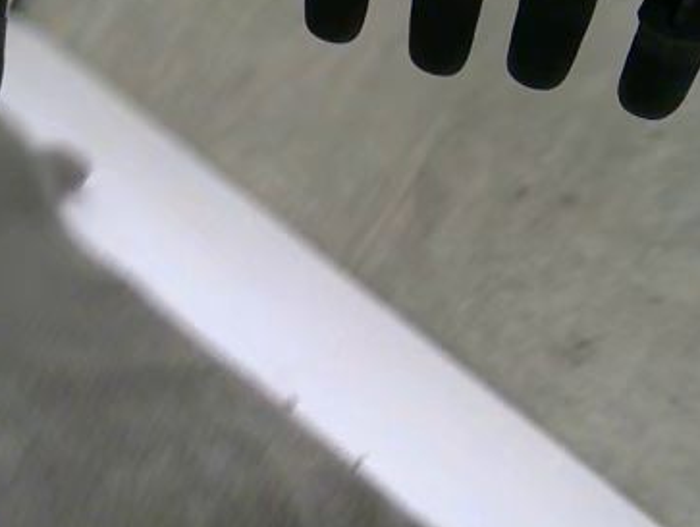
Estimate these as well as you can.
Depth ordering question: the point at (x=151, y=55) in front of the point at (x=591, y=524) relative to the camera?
no
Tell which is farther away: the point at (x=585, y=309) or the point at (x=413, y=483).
The point at (x=585, y=309) is the more distant one.
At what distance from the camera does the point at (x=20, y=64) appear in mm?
774mm from the camera.
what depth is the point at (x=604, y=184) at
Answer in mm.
Looks like 620mm.
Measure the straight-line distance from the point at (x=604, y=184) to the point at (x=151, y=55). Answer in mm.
Just about 507mm.
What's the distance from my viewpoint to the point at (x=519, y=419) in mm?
I'd estimate 632mm.
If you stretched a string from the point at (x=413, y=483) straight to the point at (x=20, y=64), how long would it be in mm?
Approximately 607mm.
